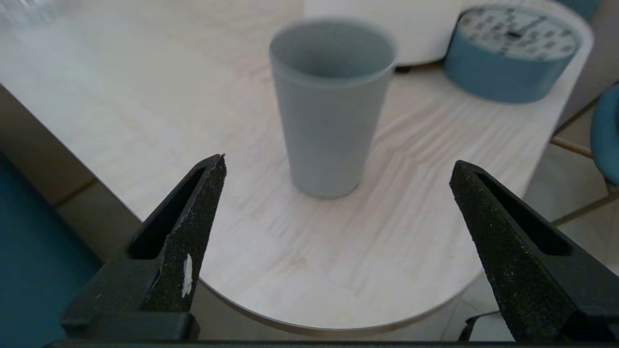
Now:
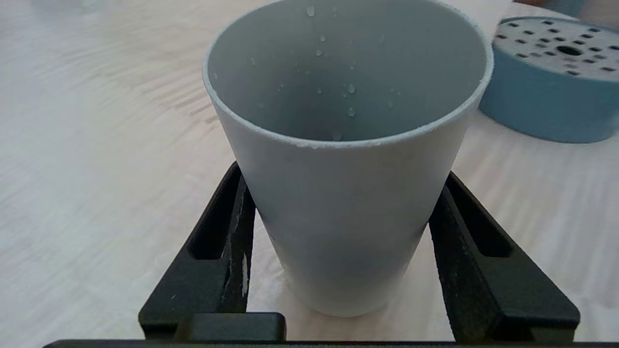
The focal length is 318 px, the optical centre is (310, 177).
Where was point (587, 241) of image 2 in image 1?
[486, 161]
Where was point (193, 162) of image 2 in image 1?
[237, 102]
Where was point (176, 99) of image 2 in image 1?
[224, 59]
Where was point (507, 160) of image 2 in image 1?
[452, 111]
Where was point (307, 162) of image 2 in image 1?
[295, 77]
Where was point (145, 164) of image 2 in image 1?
[205, 101]
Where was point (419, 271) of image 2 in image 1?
[372, 170]
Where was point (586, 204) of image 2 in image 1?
[495, 141]
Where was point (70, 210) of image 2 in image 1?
[160, 126]
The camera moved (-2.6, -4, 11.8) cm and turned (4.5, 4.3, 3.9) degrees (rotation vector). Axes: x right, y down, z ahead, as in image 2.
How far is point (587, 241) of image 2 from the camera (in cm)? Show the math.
In image 1: (486, 161)
Lens distortion: small
With the camera's turn undone = (486, 161) rotated by (-4.5, -4.3, -3.9) degrees = (455, 175)
Shift in x = 455 − 587 = -132 px
Pixels from centre = 455 − 310 = 145 px
Depth = (focal length × move right − pixels from centre × move ahead) ÷ shift = (318 × (-2.6) − 145 × 11.8) ÷ (-132) = (-826.8 − 1711) ÷ (-132) = -2537.8 ÷ (-132) = 19.2 cm
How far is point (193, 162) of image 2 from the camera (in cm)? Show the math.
In image 1: (237, 102)
Lens distortion: small
With the camera's turn undone = (237, 102) rotated by (-4.5, -4.3, -3.9) degrees = (209, 133)
Shift in y = 133 − 162 = -29 px
Pixels from centre = 133 − 177 = -44 px
Depth = (focal length × move down − pixels from centre × move ahead) ÷ shift = (318 × (-4) − (-44) × 11.8) ÷ (-29) = (-1272 − (-519.2)) ÷ (-29) = -752.8 ÷ (-29) = 26.0 cm
